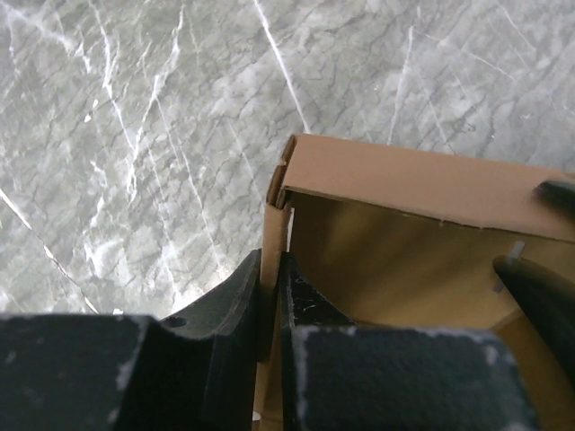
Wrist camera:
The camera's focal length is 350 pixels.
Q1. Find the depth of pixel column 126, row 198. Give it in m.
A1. Pixel column 126, row 198 sits about 0.209 m away.

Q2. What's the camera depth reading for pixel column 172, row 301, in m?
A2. I'd say 0.199 m.

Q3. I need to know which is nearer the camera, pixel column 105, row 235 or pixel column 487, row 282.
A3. The closer one is pixel column 487, row 282.

